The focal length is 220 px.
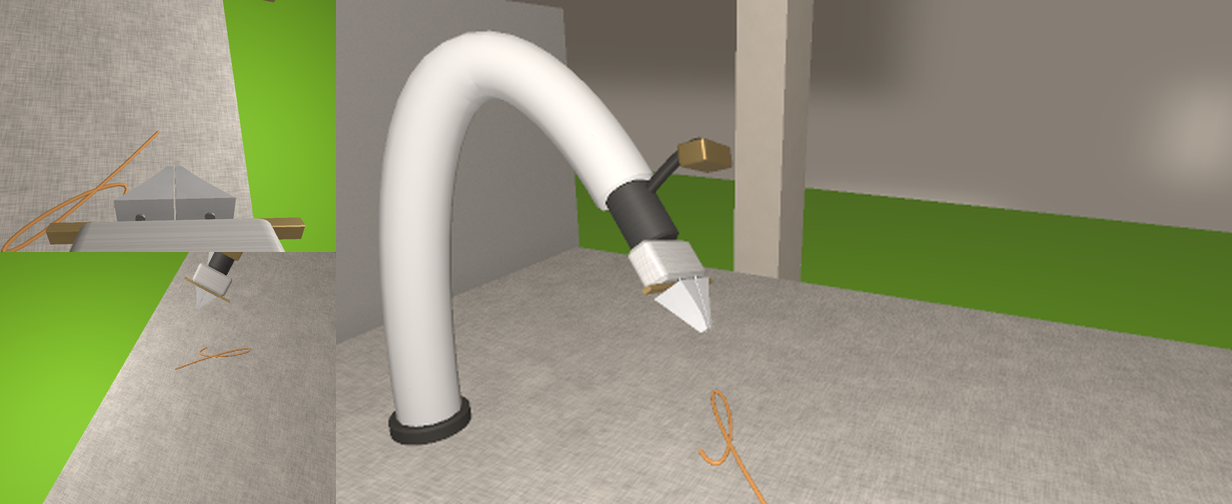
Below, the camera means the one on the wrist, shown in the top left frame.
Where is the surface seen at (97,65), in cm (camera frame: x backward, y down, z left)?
(-38.1, -10.2, 11.9)

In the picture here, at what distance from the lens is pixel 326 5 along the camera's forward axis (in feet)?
5.360

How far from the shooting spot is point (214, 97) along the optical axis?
41.7 cm

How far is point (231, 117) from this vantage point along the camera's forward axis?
412 millimetres

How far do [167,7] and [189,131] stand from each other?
26.3 centimetres

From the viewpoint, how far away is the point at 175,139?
1.218 feet

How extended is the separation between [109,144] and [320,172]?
48.64 inches

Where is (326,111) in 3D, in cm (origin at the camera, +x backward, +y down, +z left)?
(-130.4, -8.7, -94.8)

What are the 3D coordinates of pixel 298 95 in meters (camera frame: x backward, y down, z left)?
(-1.289, -0.177, -0.768)

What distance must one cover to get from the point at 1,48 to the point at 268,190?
110.7 centimetres

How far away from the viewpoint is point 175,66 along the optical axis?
0.418 m

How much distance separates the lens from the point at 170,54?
1.389ft

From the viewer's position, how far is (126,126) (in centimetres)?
35.9

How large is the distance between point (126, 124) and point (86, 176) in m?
0.098

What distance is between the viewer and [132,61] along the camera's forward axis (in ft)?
1.311

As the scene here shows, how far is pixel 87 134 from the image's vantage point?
34.1 centimetres
